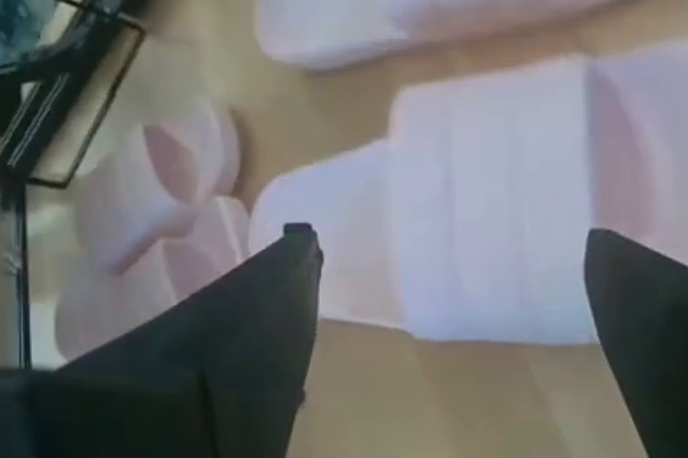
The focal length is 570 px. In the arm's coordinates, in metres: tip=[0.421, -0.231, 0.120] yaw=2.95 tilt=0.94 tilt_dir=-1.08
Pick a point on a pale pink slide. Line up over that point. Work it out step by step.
Pale pink slide: pixel (172, 164)
Where the gripper would land: (663, 306)
Offset right in the picture ≈ -0.290 m
Offset up in the picture ≈ 0.106 m
Picture right, in the arm's axes = (cos(yaw), sin(yaw)) = (cos(2.95), sin(2.95)) = (-0.982, 0.190)
Picture up, in the arm's axes = (-sin(yaw), cos(yaw)) = (-0.190, -0.982)
Move = offset right × picture right + offset up × picture up = -0.290 × (-0.982, 0.190) + 0.106 × (-0.190, -0.982) = (0.265, -0.159) m
Goal = tip + move = (0.421, -0.231) + (0.265, -0.159) = (0.686, -0.390) m
Length of the move = √(0.265² + (-0.159)²) = 0.309 m
Lined up to begin with (within 0.02 m)? 0.309 ≥ 0.02, so no
